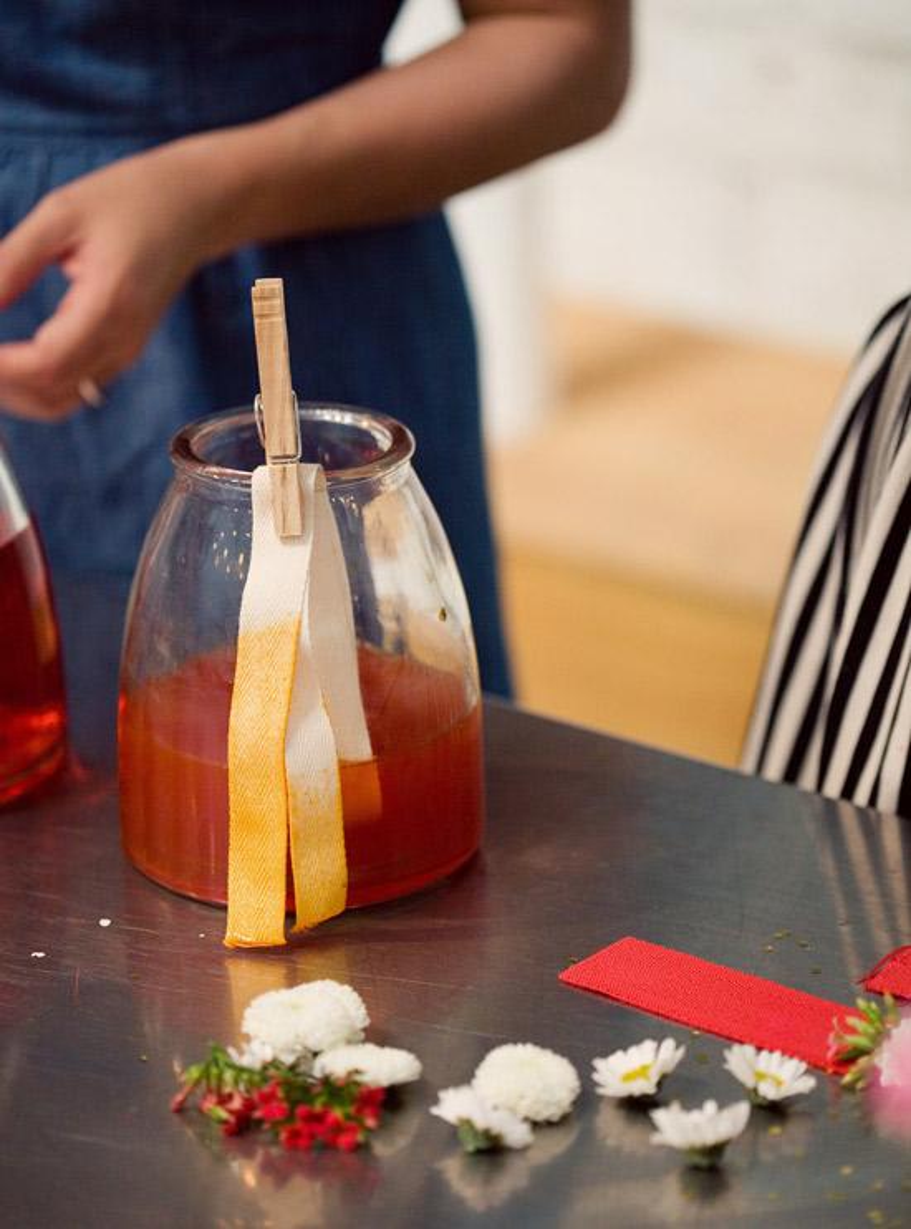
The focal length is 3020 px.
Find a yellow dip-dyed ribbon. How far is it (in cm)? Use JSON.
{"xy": [292, 724], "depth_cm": 84.9}
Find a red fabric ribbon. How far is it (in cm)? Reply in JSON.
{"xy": [713, 997], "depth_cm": 83.1}
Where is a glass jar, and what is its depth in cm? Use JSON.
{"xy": [388, 663], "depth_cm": 88.6}
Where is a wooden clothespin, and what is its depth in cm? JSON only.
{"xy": [279, 406], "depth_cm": 83.8}
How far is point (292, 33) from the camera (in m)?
1.22
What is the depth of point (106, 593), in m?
1.10
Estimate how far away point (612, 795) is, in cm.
94.6
